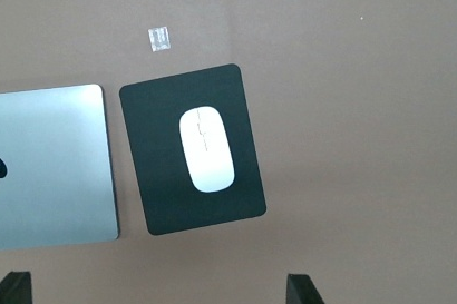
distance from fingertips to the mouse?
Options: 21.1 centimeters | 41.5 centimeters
41.5 centimeters
